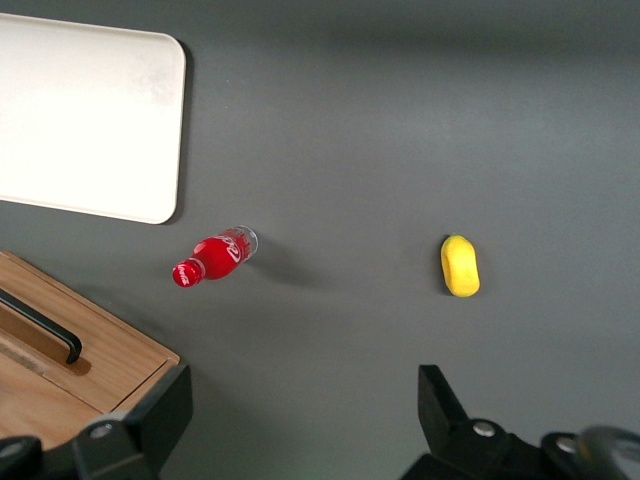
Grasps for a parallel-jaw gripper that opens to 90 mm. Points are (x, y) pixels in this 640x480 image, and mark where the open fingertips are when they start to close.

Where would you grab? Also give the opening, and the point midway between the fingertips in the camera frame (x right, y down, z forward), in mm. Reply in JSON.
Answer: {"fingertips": [[184, 248], [208, 286]], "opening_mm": 50, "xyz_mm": [-141, 30, 426]}

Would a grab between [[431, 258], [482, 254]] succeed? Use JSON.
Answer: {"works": true}

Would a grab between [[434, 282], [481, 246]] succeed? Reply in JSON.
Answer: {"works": true}

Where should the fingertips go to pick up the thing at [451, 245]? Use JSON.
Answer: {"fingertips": [[435, 268], [479, 262]]}

